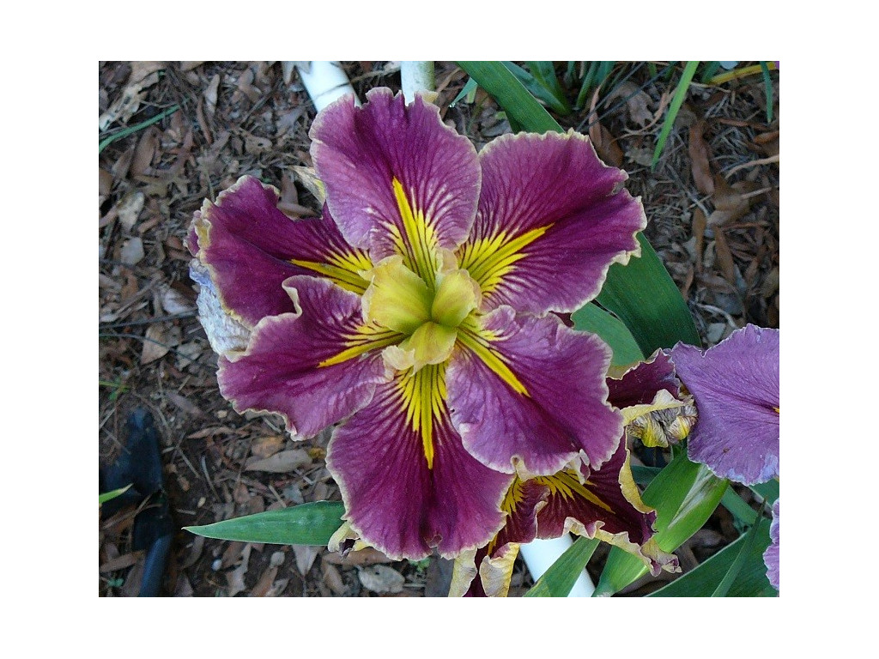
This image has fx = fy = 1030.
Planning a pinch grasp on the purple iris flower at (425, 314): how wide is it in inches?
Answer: 5.4 in
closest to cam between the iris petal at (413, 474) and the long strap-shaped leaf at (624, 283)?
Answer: the iris petal
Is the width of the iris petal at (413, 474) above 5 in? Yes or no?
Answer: no
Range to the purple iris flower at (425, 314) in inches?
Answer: 12.5 in
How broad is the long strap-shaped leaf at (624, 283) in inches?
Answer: 1.1 in
